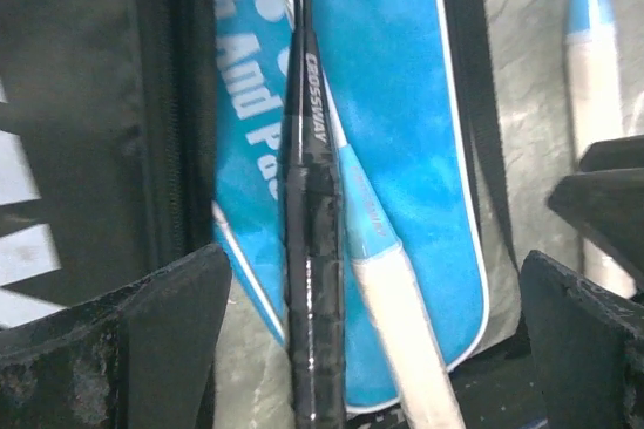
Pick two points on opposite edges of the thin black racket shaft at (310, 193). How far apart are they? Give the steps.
Physical size ~ 2.2 cm
Edge pixels: (282, 195), (339, 193)
Size in the image = sqrt((339 - 282)**2 + (195 - 193)**2) = 57 px
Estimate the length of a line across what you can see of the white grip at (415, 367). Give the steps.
Physical size ~ 2.3 cm
Edge pixels: (393, 375), (441, 359)
Size in the image = sqrt((441 - 393)**2 + (375 - 359)**2) = 51 px
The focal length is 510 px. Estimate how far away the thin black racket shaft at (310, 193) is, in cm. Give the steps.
Distance from the camera = focal length * physical size / size in the image = 510 * 2.2 / 57 = 19.7 cm
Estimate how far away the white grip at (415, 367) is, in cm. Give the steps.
Distance from the camera = focal length * physical size / size in the image = 510 * 2.3 / 51 = 23.0 cm
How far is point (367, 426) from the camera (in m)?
0.273
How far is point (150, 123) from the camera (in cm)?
17.1
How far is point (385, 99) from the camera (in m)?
0.226
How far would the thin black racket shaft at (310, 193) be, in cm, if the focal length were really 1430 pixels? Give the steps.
Distance from the camera = focal length * physical size / size in the image = 1430 * 2.2 / 57 = 55.2 cm
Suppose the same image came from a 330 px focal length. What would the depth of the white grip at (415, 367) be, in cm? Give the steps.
Distance from the camera = focal length * physical size / size in the image = 330 * 2.3 / 51 = 14.9 cm
